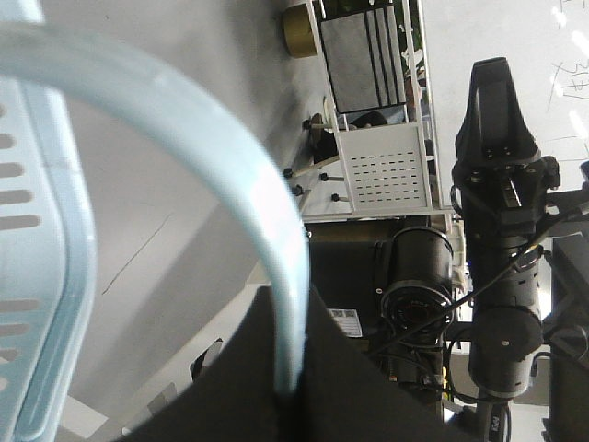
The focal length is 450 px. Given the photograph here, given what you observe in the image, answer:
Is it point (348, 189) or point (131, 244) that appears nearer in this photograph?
point (131, 244)

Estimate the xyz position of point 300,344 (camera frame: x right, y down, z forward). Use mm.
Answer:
(3, 27, 88)

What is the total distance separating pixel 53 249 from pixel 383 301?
0.296m

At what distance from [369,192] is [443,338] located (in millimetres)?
1889

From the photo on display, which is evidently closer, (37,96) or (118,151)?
(37,96)

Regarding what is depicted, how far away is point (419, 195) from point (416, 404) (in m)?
2.226

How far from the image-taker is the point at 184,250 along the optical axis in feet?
5.170

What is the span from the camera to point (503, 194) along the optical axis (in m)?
0.346

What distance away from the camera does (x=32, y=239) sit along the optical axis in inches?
10.69

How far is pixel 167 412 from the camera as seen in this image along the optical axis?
6.4 cm

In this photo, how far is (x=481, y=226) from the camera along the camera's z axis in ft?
1.217

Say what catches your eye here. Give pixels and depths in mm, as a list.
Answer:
- handle (229, 151): 76 mm

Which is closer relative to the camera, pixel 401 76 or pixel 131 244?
pixel 131 244

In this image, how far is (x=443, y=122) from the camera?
1.970m

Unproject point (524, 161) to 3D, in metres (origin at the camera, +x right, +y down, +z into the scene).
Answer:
(0.183, -0.032, 0.347)

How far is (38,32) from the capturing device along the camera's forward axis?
0.262ft

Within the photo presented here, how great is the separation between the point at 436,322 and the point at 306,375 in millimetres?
379

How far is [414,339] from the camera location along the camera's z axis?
42.6 cm
